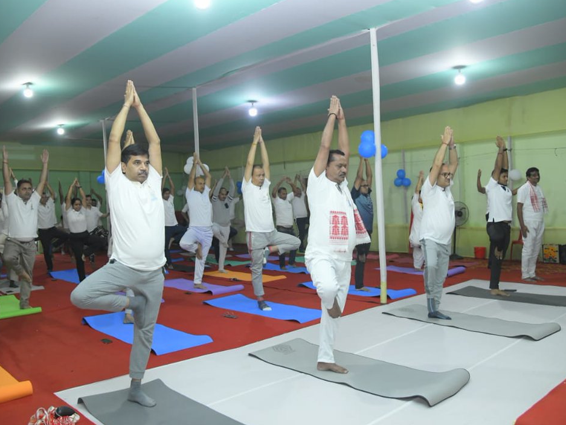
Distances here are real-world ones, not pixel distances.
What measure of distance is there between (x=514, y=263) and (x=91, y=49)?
27.6 feet

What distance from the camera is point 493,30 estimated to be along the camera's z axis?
20.6 ft

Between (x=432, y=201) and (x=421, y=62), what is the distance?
323cm

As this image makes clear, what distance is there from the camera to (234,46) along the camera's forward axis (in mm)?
6486

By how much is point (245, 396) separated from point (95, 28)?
4.68 m

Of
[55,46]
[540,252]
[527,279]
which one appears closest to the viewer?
[55,46]

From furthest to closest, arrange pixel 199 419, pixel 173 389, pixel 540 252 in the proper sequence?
pixel 540 252
pixel 173 389
pixel 199 419

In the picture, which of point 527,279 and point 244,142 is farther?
point 244,142

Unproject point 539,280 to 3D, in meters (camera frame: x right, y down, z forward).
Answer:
(3.97, 1.06, 7.48)

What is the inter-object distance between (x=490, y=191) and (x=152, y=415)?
5210 mm

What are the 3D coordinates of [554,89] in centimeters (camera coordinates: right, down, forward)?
(528, -238, 942)

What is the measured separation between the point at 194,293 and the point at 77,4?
4154mm

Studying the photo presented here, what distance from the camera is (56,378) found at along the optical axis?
3752mm

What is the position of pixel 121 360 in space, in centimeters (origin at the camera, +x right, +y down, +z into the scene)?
(-143, 131, 416)

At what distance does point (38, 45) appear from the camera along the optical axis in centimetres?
613

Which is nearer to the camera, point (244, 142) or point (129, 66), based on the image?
point (129, 66)

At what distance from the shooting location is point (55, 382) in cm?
365

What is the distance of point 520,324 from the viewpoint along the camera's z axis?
4.81 m

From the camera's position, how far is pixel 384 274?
6258 millimetres

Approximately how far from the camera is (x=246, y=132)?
44.8 feet

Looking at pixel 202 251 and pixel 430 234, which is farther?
pixel 202 251

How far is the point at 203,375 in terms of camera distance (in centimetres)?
373

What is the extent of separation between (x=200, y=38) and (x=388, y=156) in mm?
6955
